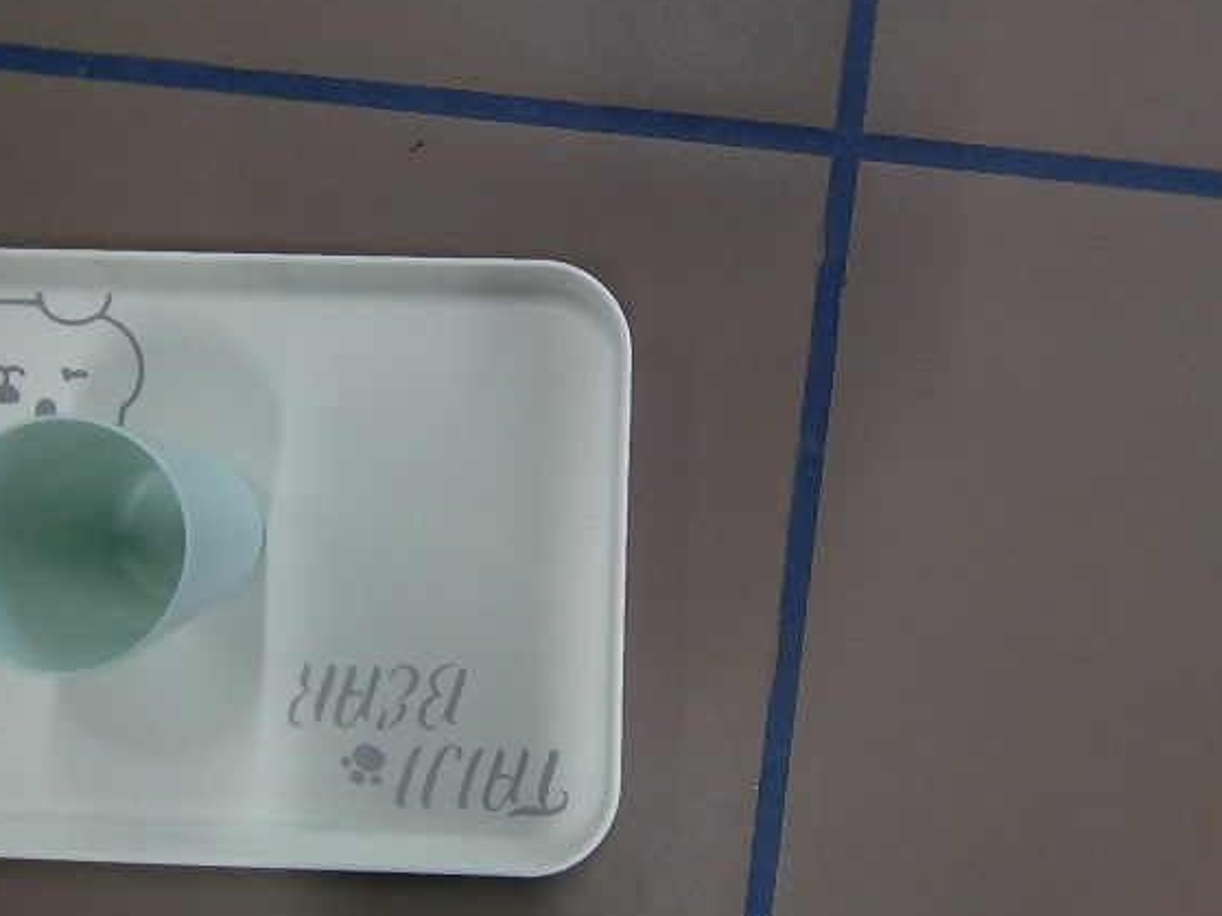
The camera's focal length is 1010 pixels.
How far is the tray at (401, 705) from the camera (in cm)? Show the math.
True size: about 22.3 cm
Edge pixels: (271, 865), (285, 257)
Apparent size = sqrt((285 - 271)^2 + (865 - 257)^2) = 608 px
Depth = focal length * true size / apparent size = 1010 * 22.3 / 608 = 37.0 cm
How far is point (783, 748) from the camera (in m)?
0.372
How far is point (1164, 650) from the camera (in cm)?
37.1
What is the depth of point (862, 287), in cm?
37.3
